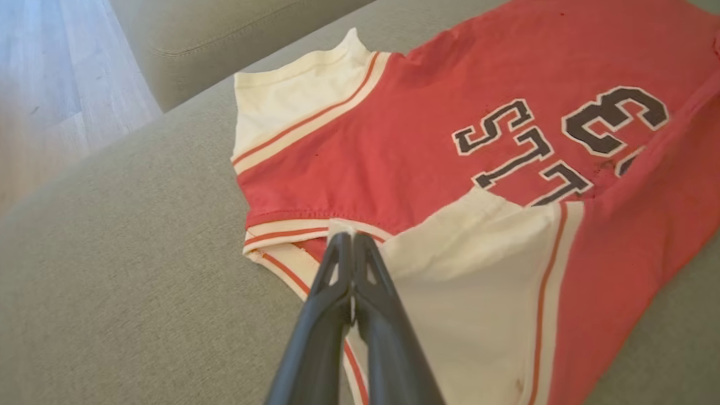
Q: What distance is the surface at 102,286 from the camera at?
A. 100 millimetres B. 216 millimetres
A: B
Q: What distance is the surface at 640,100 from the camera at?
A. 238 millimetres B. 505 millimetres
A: A
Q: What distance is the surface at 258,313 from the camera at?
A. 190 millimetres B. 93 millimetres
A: A
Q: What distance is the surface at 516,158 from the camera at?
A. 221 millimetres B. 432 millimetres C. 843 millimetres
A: A
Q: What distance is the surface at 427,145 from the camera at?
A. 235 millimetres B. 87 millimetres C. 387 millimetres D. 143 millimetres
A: A
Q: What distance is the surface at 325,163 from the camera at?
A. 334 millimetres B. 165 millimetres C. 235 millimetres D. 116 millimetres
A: C
